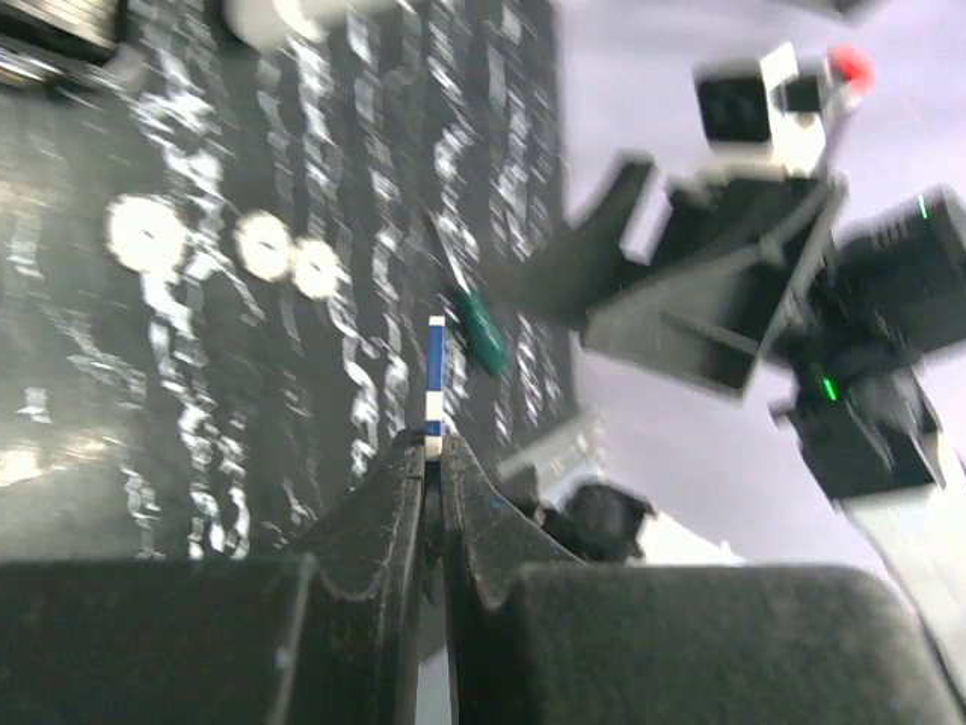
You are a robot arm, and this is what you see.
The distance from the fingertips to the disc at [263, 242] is 28 cm.
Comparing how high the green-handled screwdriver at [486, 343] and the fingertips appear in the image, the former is higher.
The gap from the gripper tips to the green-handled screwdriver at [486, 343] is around 43 cm.
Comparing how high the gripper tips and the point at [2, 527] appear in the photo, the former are higher.
